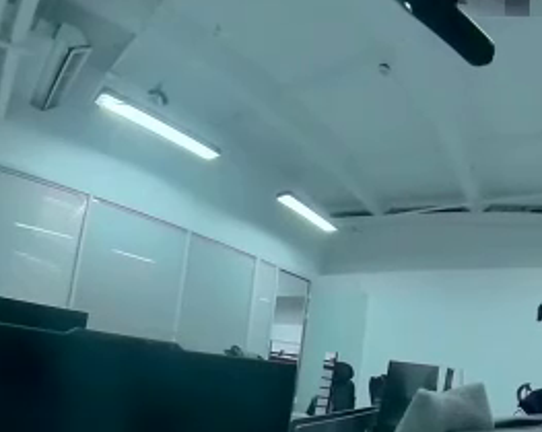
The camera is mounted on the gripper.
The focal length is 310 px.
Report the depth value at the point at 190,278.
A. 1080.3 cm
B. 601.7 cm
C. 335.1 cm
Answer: C. 335.1 cm
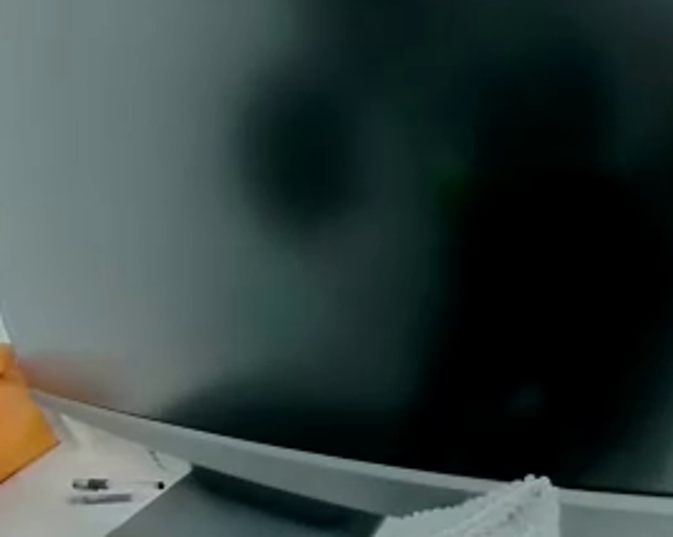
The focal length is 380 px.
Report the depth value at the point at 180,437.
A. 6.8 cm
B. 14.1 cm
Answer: B. 14.1 cm
